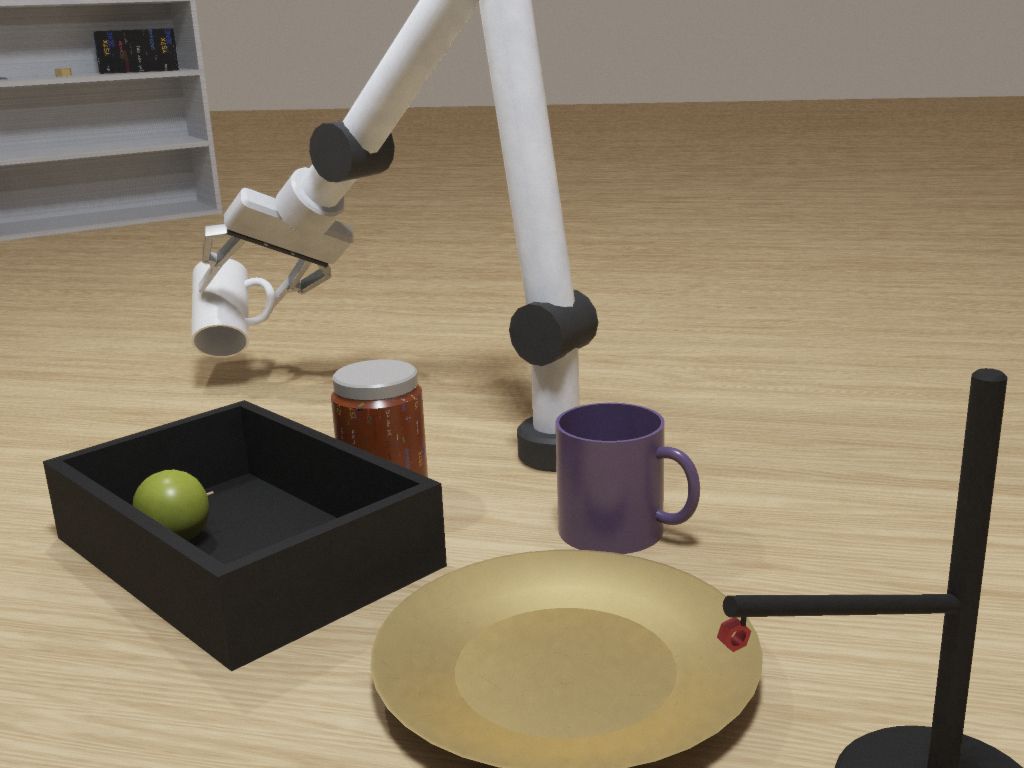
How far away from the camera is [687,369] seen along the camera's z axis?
131.7cm

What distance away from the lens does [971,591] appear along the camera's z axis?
53.4cm

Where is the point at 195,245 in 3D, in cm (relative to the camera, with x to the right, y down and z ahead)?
(-65.7, -28.7, 218.4)

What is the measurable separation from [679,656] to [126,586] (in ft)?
1.45

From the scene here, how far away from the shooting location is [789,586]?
817mm

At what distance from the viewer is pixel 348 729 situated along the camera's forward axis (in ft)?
2.21

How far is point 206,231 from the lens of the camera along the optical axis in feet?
3.89

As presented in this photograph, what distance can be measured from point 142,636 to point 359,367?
307mm

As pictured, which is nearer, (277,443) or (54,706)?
(54,706)

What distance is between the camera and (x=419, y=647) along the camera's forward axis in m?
0.73

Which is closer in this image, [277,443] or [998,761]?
[998,761]

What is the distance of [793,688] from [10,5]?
2186mm

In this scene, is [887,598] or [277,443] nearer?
[887,598]

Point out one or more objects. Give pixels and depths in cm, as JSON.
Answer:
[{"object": "jar", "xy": [381, 411], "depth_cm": 92.6}]

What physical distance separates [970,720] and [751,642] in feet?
0.46

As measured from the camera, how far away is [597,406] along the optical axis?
925mm

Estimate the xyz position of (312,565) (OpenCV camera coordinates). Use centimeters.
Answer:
(-14.6, 13.2, 76.8)

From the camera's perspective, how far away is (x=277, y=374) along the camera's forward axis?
1.36m
